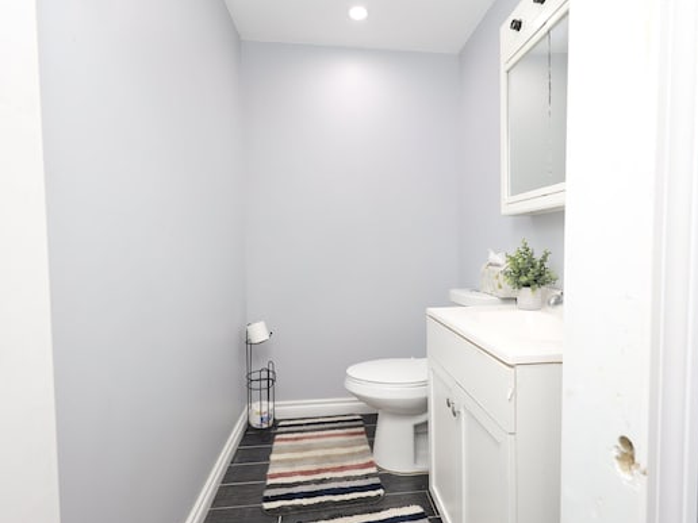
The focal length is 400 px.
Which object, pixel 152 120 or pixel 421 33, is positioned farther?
pixel 421 33

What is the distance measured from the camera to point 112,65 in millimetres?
1030

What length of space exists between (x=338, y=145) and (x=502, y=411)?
198 centimetres

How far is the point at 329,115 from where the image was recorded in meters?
2.53

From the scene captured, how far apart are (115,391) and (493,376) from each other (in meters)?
0.95

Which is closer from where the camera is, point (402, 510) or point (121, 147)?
point (121, 147)

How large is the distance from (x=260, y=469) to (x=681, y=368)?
2.00m

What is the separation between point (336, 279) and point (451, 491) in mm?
1443

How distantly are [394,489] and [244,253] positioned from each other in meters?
1.54

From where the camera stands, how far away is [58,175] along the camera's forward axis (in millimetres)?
815

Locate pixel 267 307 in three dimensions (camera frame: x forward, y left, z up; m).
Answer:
(2.57, 0.51, -0.29)

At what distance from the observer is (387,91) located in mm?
2558

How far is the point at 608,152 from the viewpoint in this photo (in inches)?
22.4

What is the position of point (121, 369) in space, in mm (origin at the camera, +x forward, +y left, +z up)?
(1049, 575, -275)

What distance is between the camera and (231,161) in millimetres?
2213

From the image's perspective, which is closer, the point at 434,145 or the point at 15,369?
the point at 15,369

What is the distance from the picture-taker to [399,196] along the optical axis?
8.51ft

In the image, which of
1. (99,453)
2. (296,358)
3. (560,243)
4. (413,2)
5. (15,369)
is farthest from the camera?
(296,358)

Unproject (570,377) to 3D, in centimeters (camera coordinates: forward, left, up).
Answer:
(68, -38, -20)

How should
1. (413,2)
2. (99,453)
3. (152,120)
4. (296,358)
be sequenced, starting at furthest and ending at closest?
(296,358) > (413,2) > (152,120) > (99,453)

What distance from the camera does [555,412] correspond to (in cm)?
92

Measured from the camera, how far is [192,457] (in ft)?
5.18

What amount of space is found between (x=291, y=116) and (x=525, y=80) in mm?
1442
